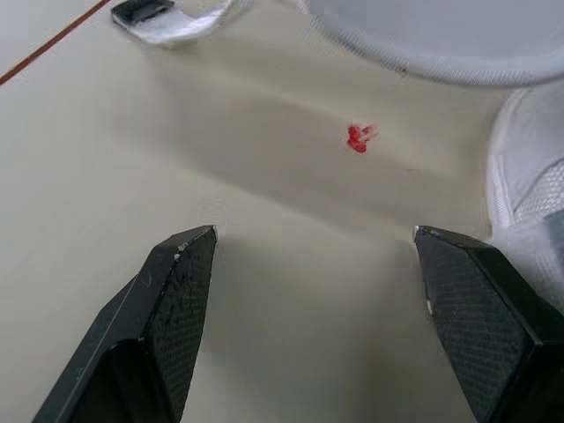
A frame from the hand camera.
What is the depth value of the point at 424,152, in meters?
~0.124 m
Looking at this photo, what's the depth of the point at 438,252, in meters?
~0.087 m
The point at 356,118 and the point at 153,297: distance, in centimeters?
~9.9 cm
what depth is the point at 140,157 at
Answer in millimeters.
~120 mm
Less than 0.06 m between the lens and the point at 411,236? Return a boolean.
false
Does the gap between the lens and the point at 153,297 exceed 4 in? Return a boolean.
false
